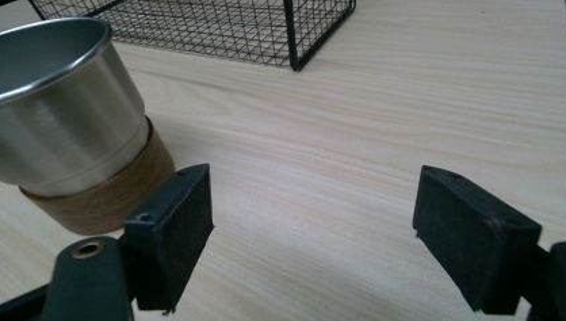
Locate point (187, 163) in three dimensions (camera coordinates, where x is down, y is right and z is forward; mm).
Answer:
(2, -60, 186)

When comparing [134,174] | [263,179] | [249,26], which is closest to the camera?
[134,174]

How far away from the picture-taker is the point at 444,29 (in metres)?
0.270

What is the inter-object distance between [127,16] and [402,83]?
1.250 feet

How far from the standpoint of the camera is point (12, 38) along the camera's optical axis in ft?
0.471

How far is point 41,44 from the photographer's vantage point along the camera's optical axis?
149 millimetres

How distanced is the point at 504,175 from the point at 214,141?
0.168 m

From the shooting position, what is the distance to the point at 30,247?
15.6 centimetres

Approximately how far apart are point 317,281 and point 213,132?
124mm

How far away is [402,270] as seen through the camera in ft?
0.407

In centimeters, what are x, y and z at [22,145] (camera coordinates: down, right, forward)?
(-0.5, -9.6, 10.7)

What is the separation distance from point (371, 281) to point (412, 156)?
7.9 cm

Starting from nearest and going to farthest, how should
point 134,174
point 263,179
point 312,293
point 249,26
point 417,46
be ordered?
point 312,293 < point 134,174 < point 263,179 < point 417,46 < point 249,26

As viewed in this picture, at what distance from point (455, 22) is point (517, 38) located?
5.6cm

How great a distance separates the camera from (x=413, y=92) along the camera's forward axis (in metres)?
0.209

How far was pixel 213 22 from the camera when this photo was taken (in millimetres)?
349

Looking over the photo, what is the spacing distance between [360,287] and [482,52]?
0.730ft

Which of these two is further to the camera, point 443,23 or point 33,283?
point 443,23

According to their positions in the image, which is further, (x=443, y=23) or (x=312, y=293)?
(x=443, y=23)

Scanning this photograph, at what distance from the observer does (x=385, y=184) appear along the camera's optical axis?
15.6cm

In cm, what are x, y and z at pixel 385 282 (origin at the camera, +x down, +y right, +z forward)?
(5.0, 4.2, 12.1)

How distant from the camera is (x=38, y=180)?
0.397 feet

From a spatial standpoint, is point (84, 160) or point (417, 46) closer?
point (84, 160)
